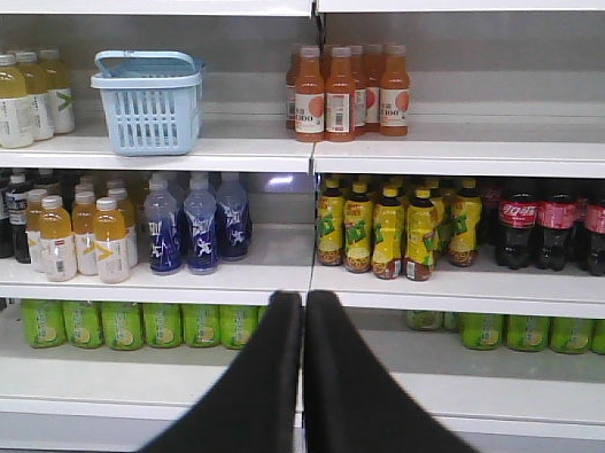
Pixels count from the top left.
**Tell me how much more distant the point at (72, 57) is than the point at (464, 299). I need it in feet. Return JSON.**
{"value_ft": 0.7}

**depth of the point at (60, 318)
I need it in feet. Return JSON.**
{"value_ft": 4.8}

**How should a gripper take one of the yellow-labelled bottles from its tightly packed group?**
Grip one bottle gently around its upper part and lift it straight up so its neighbours aren't knocked over.

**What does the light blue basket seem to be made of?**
Plastic

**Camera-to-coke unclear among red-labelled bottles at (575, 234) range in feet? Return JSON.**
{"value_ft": 4.2}

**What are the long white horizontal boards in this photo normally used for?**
Holding and displaying goods

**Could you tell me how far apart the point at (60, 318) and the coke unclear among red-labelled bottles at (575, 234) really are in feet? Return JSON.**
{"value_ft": 4.1}

